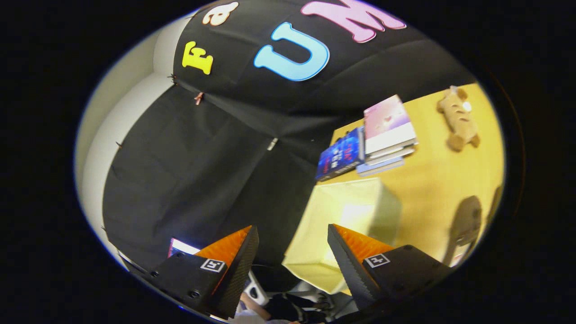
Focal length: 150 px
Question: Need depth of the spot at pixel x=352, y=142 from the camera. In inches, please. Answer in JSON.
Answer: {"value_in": 20.4}

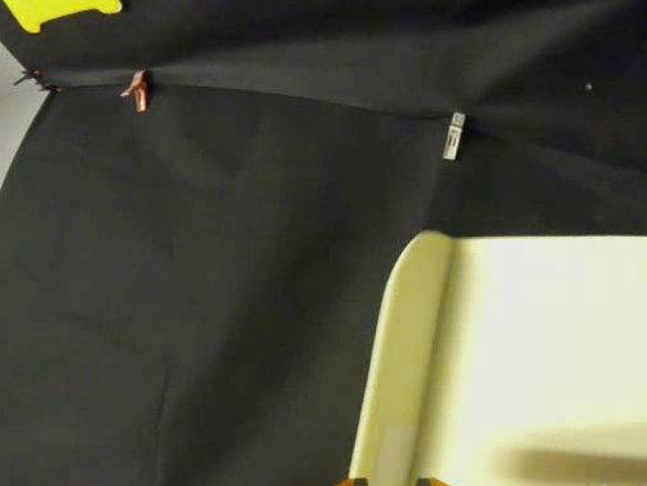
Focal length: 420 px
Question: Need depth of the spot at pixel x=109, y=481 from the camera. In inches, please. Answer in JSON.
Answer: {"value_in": 27.2}

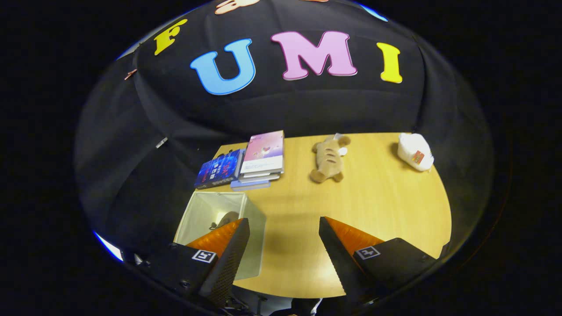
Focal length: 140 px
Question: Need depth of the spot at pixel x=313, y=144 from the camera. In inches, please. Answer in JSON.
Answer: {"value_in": 26.7}

